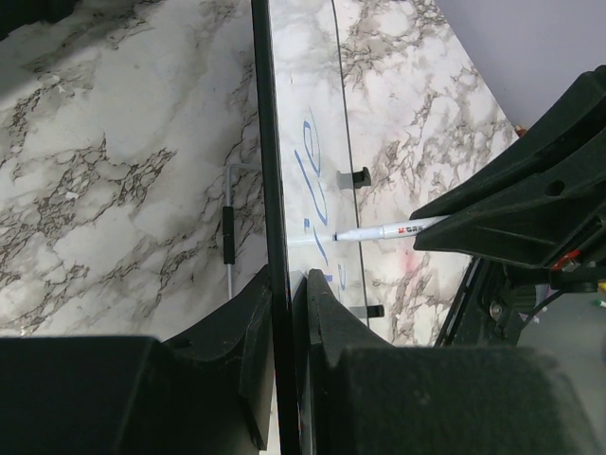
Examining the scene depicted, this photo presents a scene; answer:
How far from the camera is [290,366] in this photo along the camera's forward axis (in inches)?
4.26

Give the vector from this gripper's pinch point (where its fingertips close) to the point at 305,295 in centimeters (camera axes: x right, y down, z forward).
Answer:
(0.6, 0.4, -1.6)

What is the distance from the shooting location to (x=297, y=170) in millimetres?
150

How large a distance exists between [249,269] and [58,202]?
0.163 meters

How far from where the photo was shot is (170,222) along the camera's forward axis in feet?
1.040

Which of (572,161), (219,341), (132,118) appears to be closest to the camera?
(219,341)

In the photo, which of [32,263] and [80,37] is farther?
[80,37]

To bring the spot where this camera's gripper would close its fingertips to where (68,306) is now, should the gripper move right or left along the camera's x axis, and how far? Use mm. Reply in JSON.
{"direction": "left", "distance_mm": 165}

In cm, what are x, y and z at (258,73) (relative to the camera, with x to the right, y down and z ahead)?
(-1.6, -5.3, 12.4)

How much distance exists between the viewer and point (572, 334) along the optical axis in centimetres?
68.2

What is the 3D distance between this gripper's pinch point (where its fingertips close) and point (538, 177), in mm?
144

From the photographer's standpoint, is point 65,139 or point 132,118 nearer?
point 65,139

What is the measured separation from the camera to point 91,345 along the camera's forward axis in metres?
0.034

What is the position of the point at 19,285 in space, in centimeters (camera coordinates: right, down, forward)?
(-19.7, 3.7, 25.3)

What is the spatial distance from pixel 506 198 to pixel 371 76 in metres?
0.358

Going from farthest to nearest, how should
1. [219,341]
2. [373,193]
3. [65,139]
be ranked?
1. [373,193]
2. [65,139]
3. [219,341]

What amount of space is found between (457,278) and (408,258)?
0.104 m

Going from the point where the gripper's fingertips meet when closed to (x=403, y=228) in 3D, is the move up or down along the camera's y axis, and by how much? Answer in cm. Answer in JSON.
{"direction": "up", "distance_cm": 2.1}

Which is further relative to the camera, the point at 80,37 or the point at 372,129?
the point at 372,129

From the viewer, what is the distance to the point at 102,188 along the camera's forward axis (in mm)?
292

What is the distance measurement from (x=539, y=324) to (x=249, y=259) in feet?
1.768

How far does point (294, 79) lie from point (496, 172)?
128 mm

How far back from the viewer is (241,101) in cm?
37.8

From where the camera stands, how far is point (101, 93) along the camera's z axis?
0.304 m

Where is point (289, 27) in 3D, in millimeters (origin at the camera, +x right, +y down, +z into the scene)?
(-7, -92, 166)

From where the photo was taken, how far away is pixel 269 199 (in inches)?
4.65

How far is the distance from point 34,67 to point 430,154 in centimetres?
47.2
